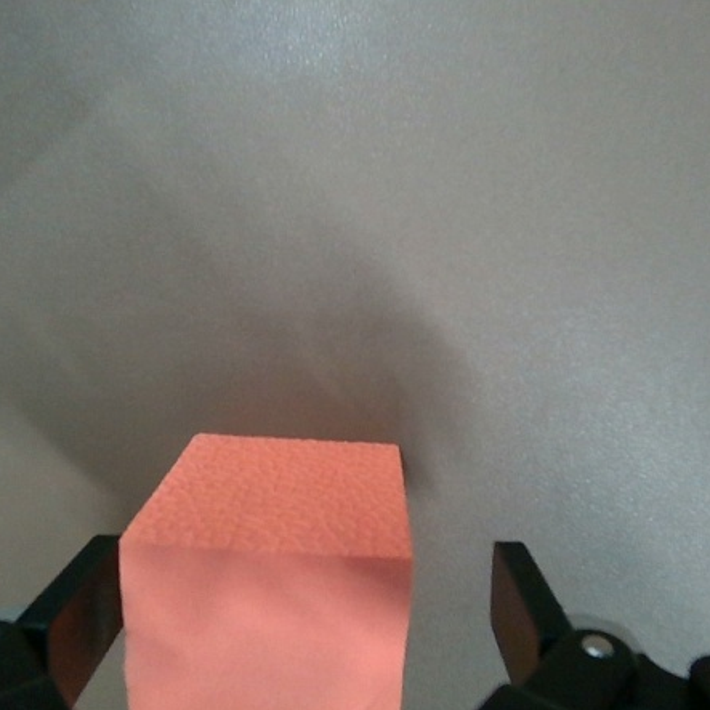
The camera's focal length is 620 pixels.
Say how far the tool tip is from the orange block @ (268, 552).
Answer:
1.7 inches
